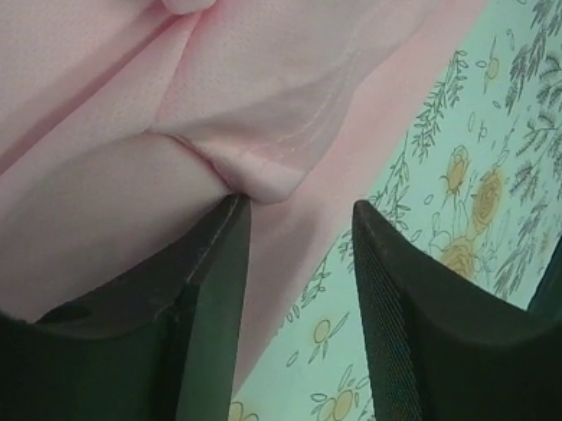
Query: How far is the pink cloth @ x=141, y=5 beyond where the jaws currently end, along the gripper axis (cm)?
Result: 1.7 cm
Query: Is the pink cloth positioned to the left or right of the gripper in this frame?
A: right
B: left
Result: B: left
